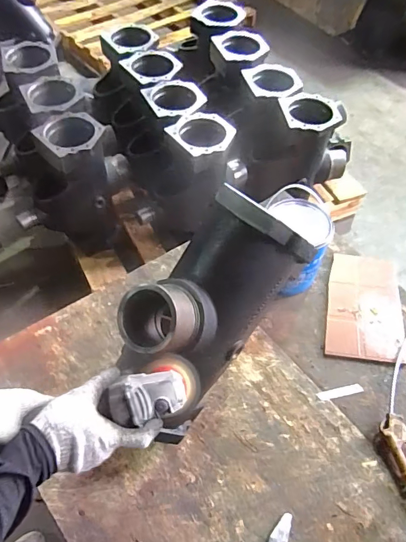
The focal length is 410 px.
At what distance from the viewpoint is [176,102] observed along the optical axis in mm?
1511

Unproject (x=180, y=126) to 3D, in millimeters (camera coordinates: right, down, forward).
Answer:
(-72, -430, 1432)

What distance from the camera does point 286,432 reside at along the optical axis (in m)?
0.81

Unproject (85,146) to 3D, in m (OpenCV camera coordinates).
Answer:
(-0.356, -0.354, 1.350)

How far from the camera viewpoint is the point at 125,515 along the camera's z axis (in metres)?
0.68

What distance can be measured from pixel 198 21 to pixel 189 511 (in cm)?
185.2

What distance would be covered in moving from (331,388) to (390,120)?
2020 mm

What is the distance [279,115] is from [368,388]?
0.97 m

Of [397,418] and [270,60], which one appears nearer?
[397,418]

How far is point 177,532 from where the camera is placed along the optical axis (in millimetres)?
670

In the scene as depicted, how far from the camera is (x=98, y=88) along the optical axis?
1.80m

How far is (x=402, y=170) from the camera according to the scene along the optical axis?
2.21 meters

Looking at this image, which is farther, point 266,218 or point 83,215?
point 83,215

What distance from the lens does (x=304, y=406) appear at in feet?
2.77

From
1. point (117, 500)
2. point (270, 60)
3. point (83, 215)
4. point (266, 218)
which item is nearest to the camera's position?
point (266, 218)

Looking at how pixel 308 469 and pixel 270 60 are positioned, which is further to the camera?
pixel 270 60

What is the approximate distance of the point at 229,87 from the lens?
1.72m

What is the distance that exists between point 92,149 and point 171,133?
0.807 ft

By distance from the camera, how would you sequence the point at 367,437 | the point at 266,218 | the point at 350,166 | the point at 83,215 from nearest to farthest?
the point at 266,218, the point at 367,437, the point at 83,215, the point at 350,166

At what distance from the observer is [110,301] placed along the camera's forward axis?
101.6cm

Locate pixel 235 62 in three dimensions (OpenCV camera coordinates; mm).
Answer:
(114, -721, 1698)

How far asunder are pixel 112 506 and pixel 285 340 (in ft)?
1.70

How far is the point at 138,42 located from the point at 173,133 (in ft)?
1.86
